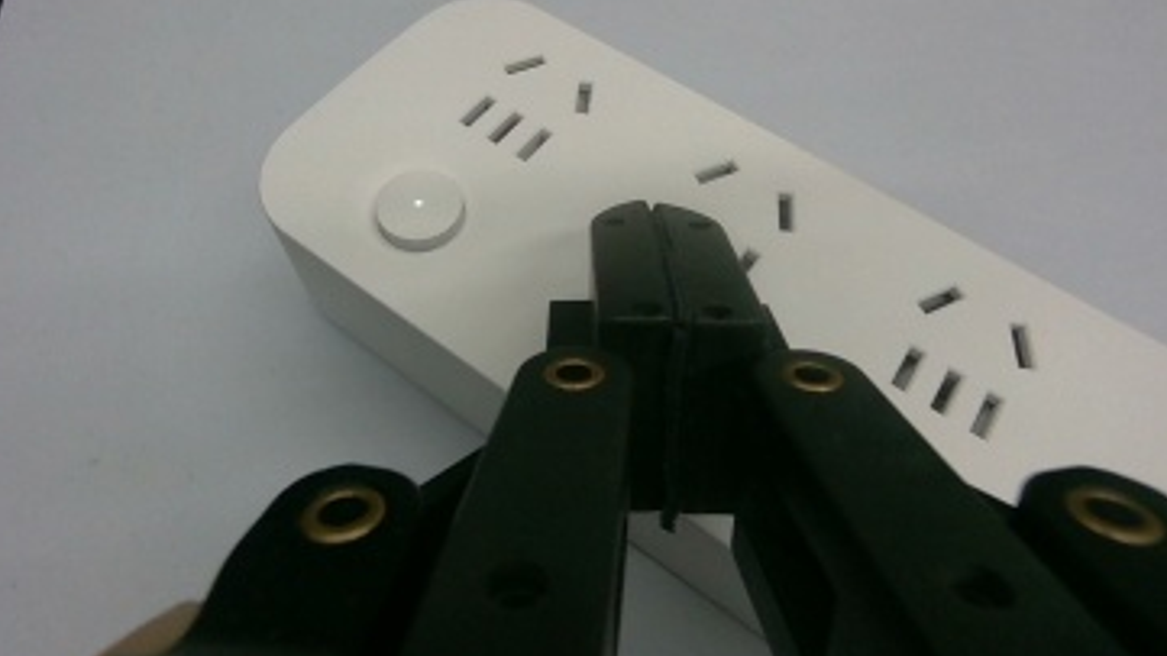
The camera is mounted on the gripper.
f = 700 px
What's the straight distance from the round switch button at column 418, row 208 over to the white power strip at column 816, row 263, in centimetres? Round it. Answer in a sentence. Answer: I get 6 centimeters.
